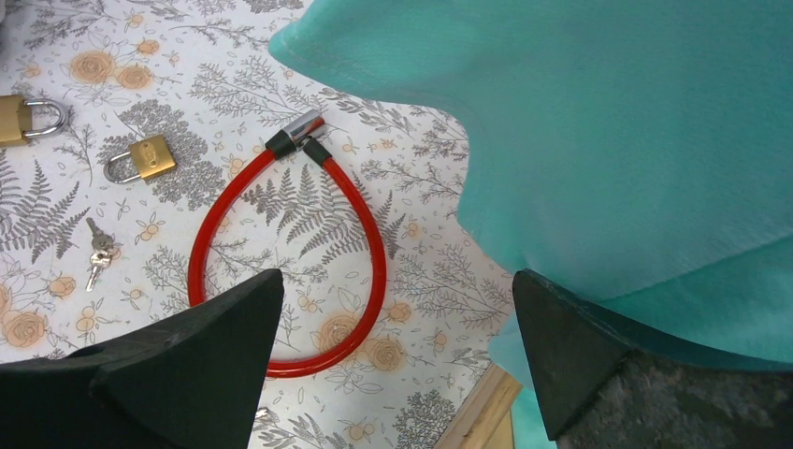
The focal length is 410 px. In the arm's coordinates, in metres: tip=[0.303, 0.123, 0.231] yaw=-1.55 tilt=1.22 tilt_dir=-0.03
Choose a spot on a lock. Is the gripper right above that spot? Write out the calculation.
Lock: pixel (21, 114)
Where the gripper would land: (365, 333)
Gap right in the image ~ -0.315 m
Gap up in the image ~ 0.184 m
Image right, in the arm's axes = (cos(yaw), sin(yaw)) = (cos(-1.55), sin(-1.55)) = (0.021, -1.000)
Image up, in the arm's axes = (-sin(yaw), cos(yaw)) = (1.000, 0.021)
Move = gap right * image right + gap up * image up = -0.315 * (0.021, -1.000) + 0.184 * (1.000, 0.021) = (0.177, 0.319) m
Goal = tip + move = (0.303, 0.123) + (0.177, 0.319) = (0.480, 0.442) m
Distance to move = sqrt(0.177**2 + 0.319**2) = 0.365 m
Lined up (within 0.02 m)? 0.365 >= 0.02, so no
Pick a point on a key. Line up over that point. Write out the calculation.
Key: pixel (100, 257)
Where the gripper would land: (365, 333)
Gap right in the image ~ -0.230 m
Gap up in the image ~ 0.060 m
Image right, in the arm's axes = (cos(yaw), sin(yaw)) = (cos(-1.55), sin(-1.55)) = (0.021, -1.000)
Image up, in the arm's axes = (-sin(yaw), cos(yaw)) = (1.000, 0.021)
Move = gap right * image right + gap up * image up = -0.230 * (0.021, -1.000) + 0.060 * (1.000, 0.021) = (0.055, 0.231) m
Goal = tip + move = (0.303, 0.123) + (0.055, 0.231) = (0.358, 0.354) m
Distance to move = sqrt(0.055**2 + 0.231**2) = 0.237 m
Already lined up (within 0.02 m)? 0.237 >= 0.02, so no
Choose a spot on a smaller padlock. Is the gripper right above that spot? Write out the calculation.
Smaller padlock: pixel (150, 153)
Where the gripper would land: (365, 333)
Gap right in the image ~ -0.203 m
Gap up in the image ~ 0.155 m
Image right, in the arm's axes = (cos(yaw), sin(yaw)) = (cos(-1.55), sin(-1.55)) = (0.021, -1.000)
Image up, in the arm's axes = (-sin(yaw), cos(yaw)) = (1.000, 0.021)
Move = gap right * image right + gap up * image up = -0.203 * (0.021, -1.000) + 0.155 * (1.000, 0.021) = (0.151, 0.206) m
Goal = tip + move = (0.303, 0.123) + (0.151, 0.206) = (0.454, 0.329) m
Distance to move = sqrt(0.151**2 + 0.206**2) = 0.255 m
Lined up (within 0.02 m)? 0.255 >= 0.02, so no
